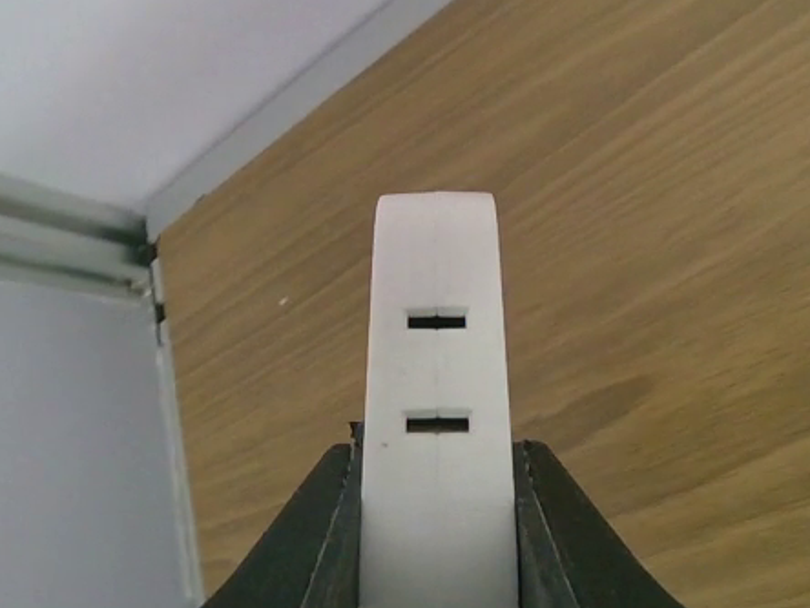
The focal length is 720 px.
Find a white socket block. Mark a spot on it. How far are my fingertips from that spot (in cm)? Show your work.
Where the fingertips would meet: at (440, 487), depth ≈ 9.5 cm
White socket block: at (440, 568), depth ≈ 7.7 cm
Forward = object depth - fingertip depth = 7.7 - 9.5 = -1.8 cm
Right of the fingertips ≈ 0.0 cm
Down from the fingertips ≈ 0.2 cm
Distance = sqrt(forward^2 + right^2 + down^2) = sqrt((-1.8)^2 + 0.0^2 + 0.2^2) = 1.8 cm
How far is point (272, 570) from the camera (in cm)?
6.2
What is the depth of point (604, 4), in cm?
18.9
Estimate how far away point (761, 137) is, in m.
0.16
